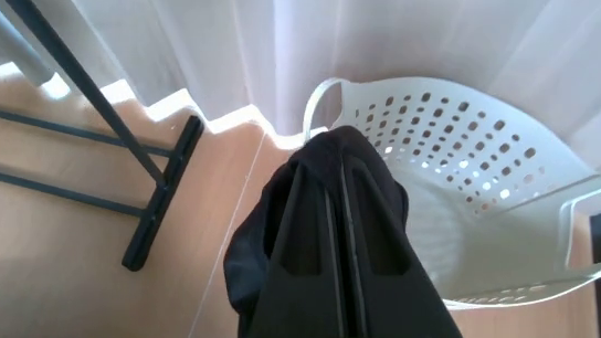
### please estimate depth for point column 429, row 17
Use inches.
Its depth is about 21.4 in.

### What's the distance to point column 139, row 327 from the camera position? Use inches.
Close to 29.4 in.

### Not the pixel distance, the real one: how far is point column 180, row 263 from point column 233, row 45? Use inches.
Looks like 19.5 in.

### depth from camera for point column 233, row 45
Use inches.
30.4 in.

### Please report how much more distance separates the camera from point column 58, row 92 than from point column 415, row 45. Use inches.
Estimated 16.7 in.

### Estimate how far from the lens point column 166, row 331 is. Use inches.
29.2 in, roughly.

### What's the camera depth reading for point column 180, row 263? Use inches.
31.8 in or so.

